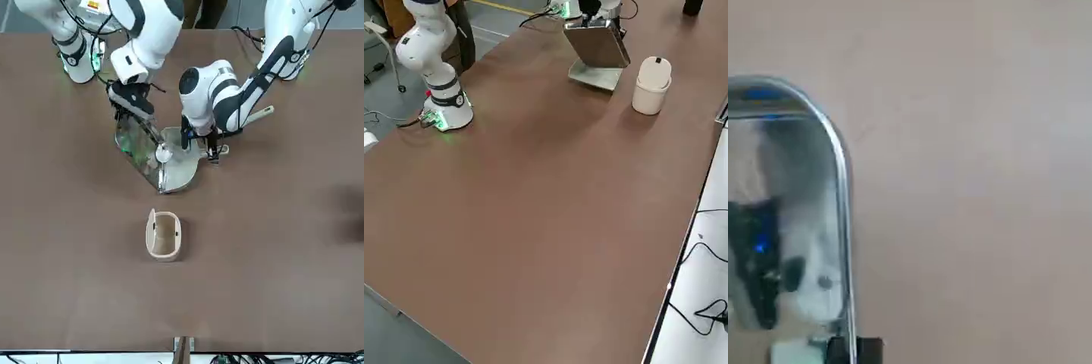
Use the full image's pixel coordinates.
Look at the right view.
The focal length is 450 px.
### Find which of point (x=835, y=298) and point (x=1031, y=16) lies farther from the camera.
Point (x=1031, y=16).

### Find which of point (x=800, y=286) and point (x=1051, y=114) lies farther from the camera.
Point (x=1051, y=114).

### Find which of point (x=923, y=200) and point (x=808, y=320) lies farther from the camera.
Point (x=923, y=200).

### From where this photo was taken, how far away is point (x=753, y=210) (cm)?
Approx. 16.5 cm.

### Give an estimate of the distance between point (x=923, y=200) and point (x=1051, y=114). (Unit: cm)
Approx. 35.5 cm.

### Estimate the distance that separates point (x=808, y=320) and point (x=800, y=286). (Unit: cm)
Approx. 1.3 cm.

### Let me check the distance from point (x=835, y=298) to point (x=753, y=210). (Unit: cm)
Approx. 4.5 cm.

